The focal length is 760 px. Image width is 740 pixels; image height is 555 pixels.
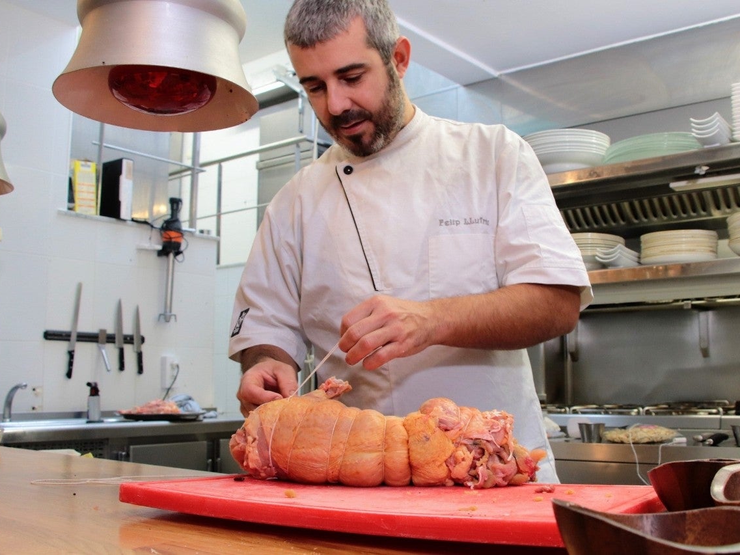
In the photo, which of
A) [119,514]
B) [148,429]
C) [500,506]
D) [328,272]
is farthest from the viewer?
[148,429]

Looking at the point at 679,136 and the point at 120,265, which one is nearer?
the point at 679,136

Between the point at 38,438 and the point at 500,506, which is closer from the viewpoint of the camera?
the point at 500,506

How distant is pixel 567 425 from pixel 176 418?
2.12 m

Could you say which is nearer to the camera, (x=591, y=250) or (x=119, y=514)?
(x=119, y=514)

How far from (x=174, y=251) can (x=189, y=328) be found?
589mm

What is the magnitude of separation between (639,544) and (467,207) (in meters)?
1.33

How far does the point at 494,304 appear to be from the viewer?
1498 millimetres

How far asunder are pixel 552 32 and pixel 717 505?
154 inches

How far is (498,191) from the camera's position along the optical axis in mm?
1736

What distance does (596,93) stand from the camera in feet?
14.2

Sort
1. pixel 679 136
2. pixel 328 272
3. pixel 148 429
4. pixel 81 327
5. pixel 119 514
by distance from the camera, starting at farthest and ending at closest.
1. pixel 81 327
2. pixel 148 429
3. pixel 679 136
4. pixel 328 272
5. pixel 119 514

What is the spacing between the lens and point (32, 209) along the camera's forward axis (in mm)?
4746

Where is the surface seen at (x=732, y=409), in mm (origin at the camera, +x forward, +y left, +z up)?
(3374, -1595, -581)

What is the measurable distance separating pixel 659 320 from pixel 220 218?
15.2ft

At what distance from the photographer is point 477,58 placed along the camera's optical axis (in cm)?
457

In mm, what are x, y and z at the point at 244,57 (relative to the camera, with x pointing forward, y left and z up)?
(6935, 1140, 1997)

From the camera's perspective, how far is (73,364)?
4.78 m

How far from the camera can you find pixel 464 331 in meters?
1.47

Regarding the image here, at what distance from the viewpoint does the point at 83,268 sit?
4927 millimetres

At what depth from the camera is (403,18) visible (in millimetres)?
4060

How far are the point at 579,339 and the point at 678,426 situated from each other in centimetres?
87

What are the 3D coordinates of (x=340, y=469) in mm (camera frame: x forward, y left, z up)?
(1129, 44, -283)
